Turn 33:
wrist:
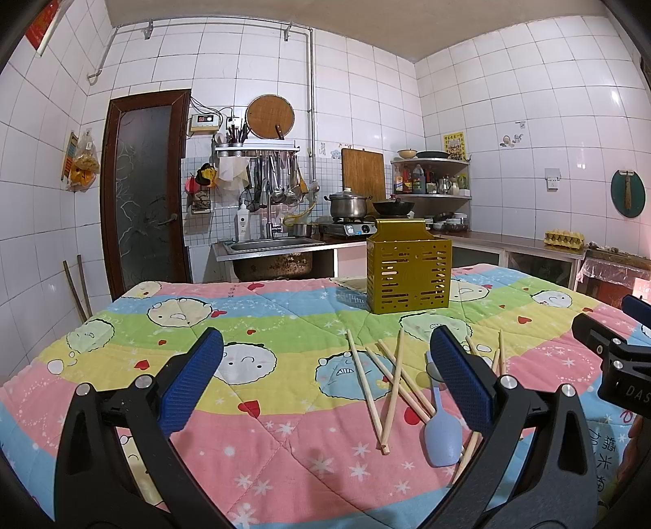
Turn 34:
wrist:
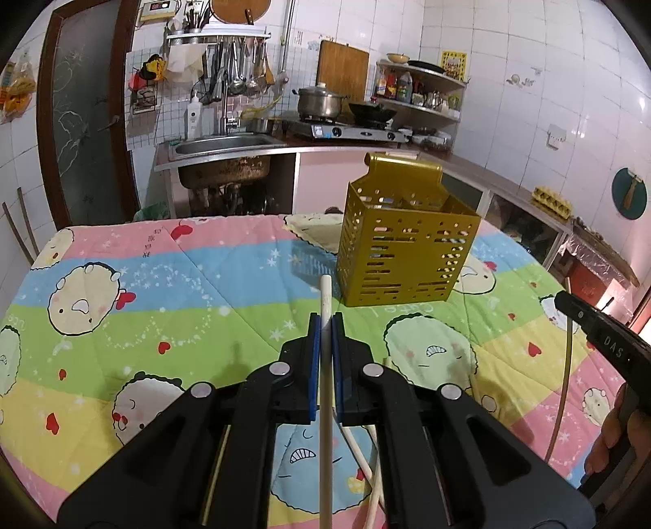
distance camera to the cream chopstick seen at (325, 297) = 0.13m
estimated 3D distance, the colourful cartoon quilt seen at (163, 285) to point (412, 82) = 2.13m
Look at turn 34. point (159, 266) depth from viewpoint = 0.30m
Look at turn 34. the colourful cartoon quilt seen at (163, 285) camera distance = 0.27m
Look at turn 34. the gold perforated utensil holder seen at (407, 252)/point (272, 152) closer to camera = The gold perforated utensil holder seen at (407, 252)
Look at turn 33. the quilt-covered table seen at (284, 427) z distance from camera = 0.18m
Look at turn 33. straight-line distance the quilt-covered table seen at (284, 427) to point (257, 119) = 1.82m
